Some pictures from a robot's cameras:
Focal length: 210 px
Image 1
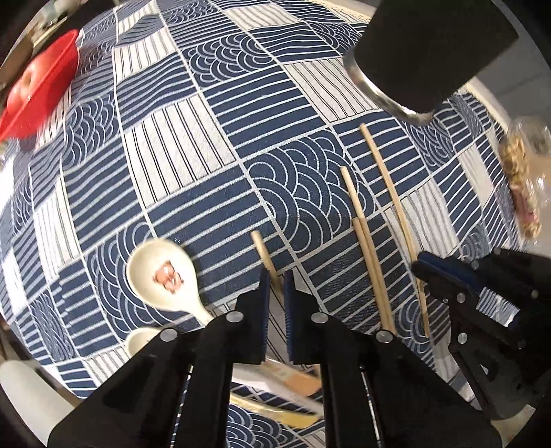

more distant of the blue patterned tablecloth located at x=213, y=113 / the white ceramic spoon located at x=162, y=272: The blue patterned tablecloth.
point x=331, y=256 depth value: 13.5 cm.
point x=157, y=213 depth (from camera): 12.6 cm.
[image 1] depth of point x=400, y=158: 15.1 cm.
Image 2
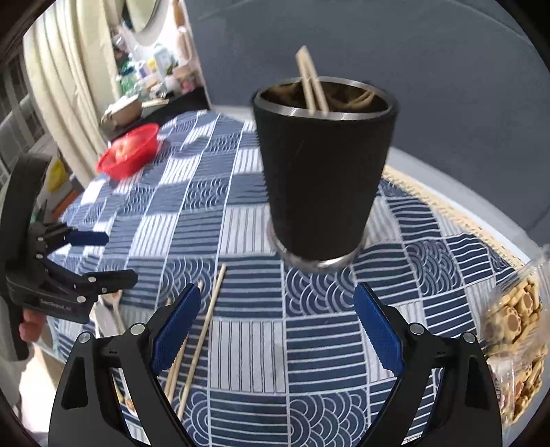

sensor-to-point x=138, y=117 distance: 48.4 cm.
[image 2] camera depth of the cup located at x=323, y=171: 12.5 cm.
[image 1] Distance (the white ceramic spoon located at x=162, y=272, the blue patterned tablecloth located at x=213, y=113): 11.7 cm.
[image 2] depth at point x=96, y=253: 26.5 cm.
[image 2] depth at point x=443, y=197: 25.8 cm.
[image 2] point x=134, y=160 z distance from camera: 35.5 cm.
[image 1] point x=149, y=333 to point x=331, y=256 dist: 13.5 cm.
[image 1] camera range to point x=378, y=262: 13.6 cm.
